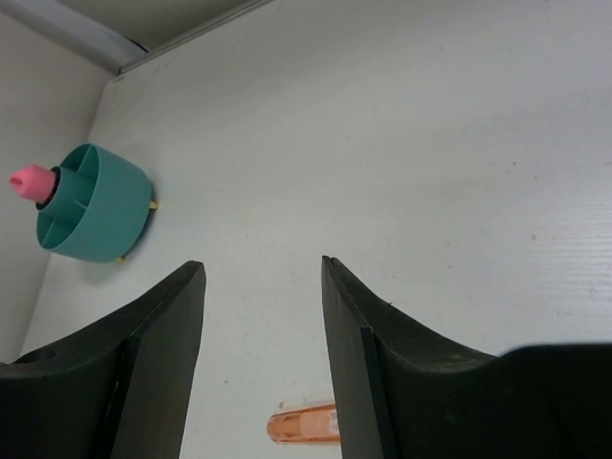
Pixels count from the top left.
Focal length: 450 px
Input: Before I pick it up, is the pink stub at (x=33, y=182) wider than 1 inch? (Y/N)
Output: Y
